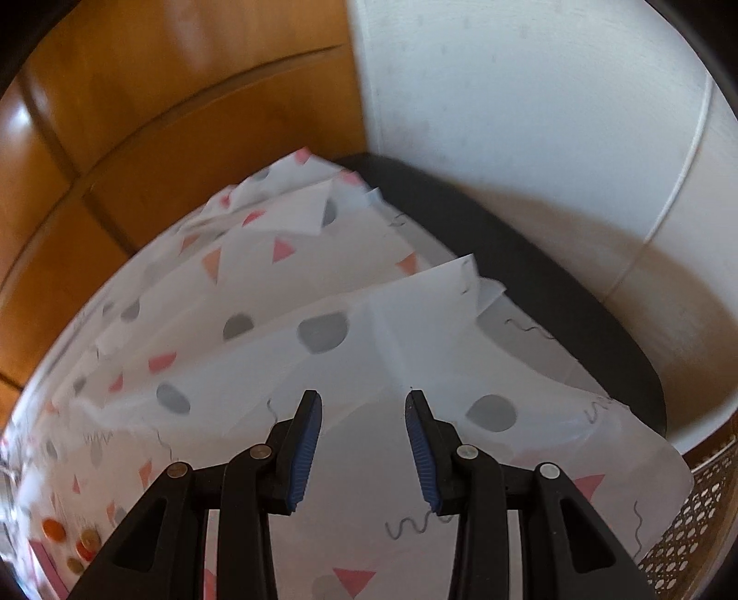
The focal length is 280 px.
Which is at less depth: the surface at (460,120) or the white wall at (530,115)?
The white wall at (530,115)
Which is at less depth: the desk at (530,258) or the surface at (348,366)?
The surface at (348,366)
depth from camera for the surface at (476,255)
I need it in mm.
247 mm
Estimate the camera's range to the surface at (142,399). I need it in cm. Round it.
18 cm
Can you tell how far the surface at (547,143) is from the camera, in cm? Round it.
18 cm
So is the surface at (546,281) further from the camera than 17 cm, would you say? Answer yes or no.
Yes
